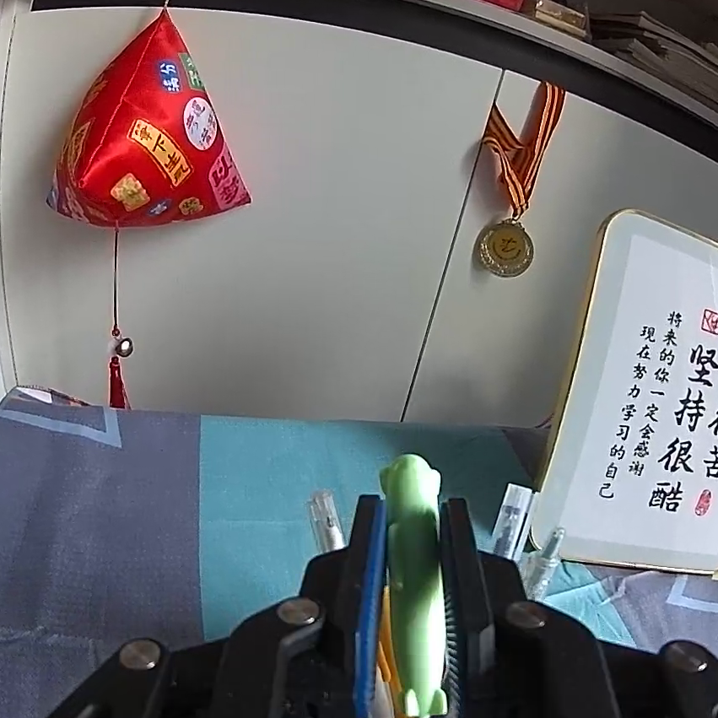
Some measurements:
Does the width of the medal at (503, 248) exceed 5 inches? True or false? False
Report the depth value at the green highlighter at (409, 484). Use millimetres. Approximately 127 millimetres
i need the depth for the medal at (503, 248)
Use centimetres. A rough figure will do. Approximately 57 centimetres
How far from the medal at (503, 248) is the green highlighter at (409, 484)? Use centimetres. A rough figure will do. Approximately 49 centimetres
